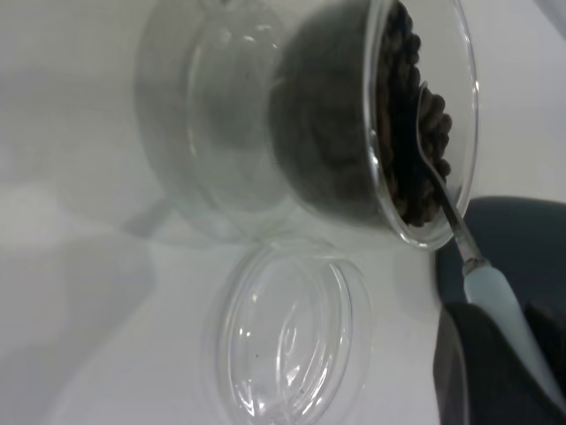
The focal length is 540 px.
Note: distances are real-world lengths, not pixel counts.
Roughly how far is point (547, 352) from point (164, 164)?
0.446ft

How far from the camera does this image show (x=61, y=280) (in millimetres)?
163

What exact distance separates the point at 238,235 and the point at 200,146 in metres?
0.041

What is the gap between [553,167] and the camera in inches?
26.39

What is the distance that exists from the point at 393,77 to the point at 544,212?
0.759 ft

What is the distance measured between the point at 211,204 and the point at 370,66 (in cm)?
9.0

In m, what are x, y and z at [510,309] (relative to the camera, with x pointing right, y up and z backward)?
(0.048, -0.020, -0.118)

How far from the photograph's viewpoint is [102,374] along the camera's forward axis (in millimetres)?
175

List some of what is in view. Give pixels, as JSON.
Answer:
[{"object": "blue spoon", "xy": [478, 266]}]

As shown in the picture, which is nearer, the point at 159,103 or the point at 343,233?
the point at 159,103

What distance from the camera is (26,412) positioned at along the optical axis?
156mm

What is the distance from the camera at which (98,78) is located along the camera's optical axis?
17.0 cm

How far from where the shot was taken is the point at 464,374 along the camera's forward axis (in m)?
0.098

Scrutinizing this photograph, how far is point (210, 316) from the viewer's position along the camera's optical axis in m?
0.211

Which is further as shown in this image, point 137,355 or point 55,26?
point 137,355

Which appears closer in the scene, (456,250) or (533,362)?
(533,362)

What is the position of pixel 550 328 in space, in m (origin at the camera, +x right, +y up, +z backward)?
(0.052, -0.022, -0.110)

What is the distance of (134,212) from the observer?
0.182 m
